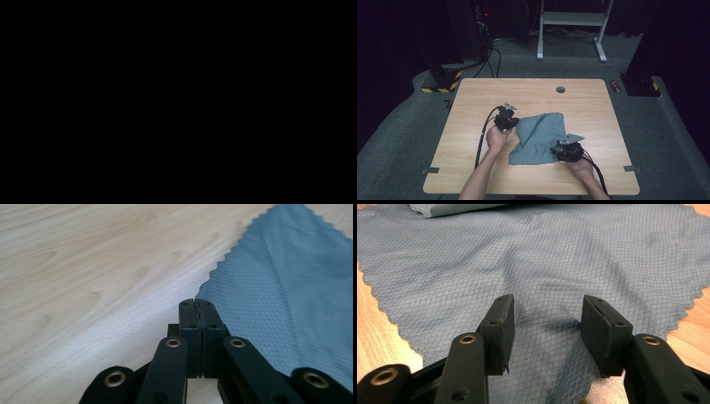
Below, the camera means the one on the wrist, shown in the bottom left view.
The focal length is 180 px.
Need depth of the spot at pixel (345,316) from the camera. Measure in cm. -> 15.8 centimeters
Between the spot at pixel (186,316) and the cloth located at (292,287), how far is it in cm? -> 12.8 centimeters
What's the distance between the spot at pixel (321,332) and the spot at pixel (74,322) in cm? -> 20.6 centimeters
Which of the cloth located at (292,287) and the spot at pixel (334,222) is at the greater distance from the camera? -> the spot at pixel (334,222)
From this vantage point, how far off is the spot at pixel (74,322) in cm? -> 14.6 centimeters
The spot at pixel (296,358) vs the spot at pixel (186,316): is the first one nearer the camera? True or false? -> false
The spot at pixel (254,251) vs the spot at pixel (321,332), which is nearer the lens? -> the spot at pixel (321,332)
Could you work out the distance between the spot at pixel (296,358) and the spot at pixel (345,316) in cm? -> 7.8 centimeters
